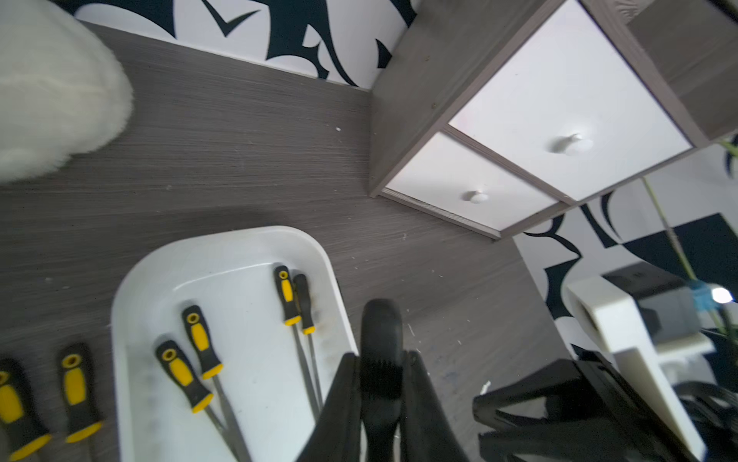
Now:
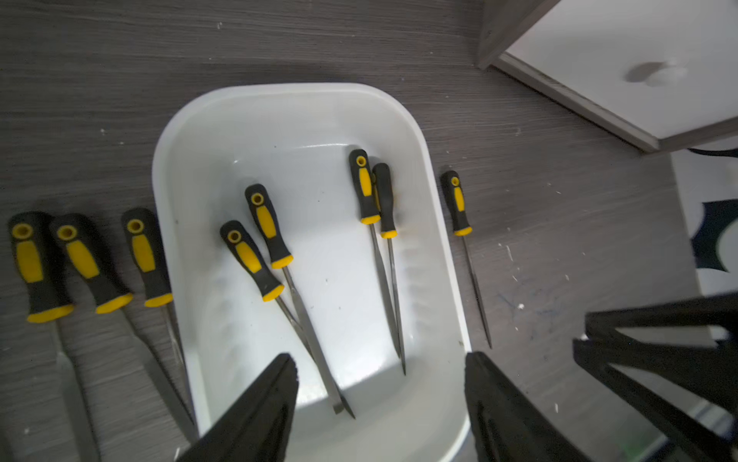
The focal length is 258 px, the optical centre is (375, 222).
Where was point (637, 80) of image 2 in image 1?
[468, 199]
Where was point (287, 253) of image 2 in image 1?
[218, 362]
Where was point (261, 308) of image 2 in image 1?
[190, 420]
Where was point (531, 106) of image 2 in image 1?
[410, 218]
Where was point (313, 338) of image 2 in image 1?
[240, 442]
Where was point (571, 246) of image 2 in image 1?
[458, 316]
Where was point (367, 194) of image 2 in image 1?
[289, 300]
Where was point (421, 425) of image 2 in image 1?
out of view
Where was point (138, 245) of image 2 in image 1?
[69, 378]
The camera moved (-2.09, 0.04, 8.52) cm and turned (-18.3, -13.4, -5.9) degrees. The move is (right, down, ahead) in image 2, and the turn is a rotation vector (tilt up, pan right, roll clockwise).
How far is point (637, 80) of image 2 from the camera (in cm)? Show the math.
In image 1: (468, 199)
Lens distortion: small, but non-square pixels can throw off triangulation
Estimated depth ≈ 28.5 cm
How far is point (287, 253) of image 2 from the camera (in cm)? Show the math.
In image 1: (218, 362)
Lens distortion: small, but non-square pixels can throw off triangulation
Estimated depth ≈ 19.5 cm
